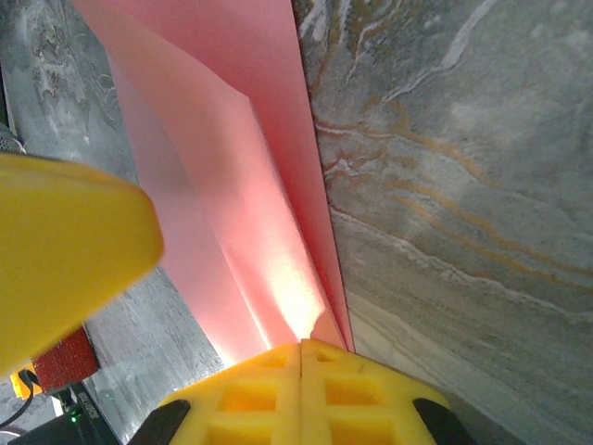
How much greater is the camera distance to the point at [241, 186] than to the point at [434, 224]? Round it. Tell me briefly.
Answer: Close to 3 centimeters.
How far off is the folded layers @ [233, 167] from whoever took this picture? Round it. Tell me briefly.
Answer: Depth: 10 centimeters.
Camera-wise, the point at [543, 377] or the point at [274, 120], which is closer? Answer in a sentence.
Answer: It's the point at [543, 377].
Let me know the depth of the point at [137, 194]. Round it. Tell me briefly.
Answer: 7 centimeters.
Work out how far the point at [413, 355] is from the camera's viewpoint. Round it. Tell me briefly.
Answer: About 7 centimeters.
